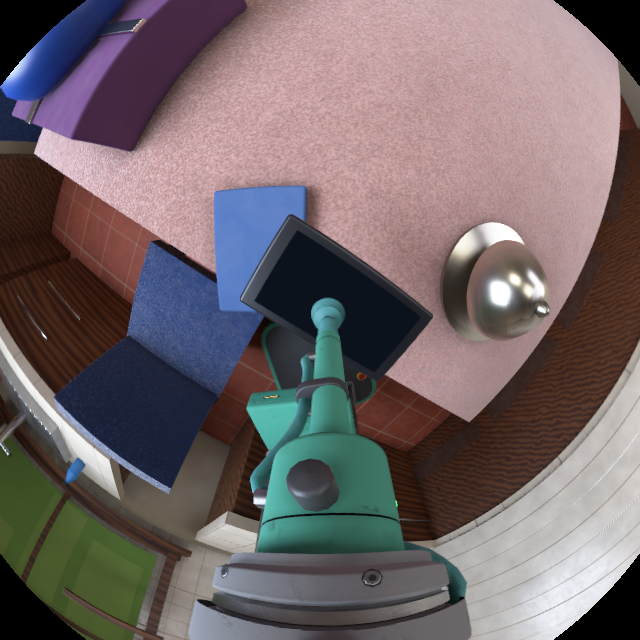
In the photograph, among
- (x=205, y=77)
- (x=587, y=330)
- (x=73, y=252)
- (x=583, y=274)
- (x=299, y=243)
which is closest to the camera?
(x=299, y=243)

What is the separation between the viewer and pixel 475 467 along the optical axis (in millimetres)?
1115

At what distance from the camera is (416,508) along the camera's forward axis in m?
1.198

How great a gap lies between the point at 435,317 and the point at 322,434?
17.48 inches

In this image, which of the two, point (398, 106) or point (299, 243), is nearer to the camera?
point (299, 243)

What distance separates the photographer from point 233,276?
15.46 inches

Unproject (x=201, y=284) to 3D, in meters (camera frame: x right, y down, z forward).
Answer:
(-0.393, -0.118, 0.719)

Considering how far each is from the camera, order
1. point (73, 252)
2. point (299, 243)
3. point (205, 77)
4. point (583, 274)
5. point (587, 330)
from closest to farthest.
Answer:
point (299, 243) < point (205, 77) < point (587, 330) < point (583, 274) < point (73, 252)

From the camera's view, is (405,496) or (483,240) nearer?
(483,240)

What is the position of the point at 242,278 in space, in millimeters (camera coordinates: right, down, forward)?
(-134, -72, 394)

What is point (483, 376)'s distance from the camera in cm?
50.7

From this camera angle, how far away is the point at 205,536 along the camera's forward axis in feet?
2.482

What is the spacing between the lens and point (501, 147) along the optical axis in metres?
0.300

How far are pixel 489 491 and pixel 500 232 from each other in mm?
1484

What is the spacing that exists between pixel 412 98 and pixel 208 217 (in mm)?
446

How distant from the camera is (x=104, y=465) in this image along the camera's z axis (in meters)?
0.547

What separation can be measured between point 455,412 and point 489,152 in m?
0.642

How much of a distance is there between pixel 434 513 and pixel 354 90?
206.5cm

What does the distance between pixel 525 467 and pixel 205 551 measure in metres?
1.986

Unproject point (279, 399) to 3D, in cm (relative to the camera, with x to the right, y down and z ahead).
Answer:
(-11.7, 23.0, 65.9)

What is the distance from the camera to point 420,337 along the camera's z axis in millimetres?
464

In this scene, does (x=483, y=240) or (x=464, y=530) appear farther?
(x=464, y=530)

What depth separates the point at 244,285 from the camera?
0.399 metres
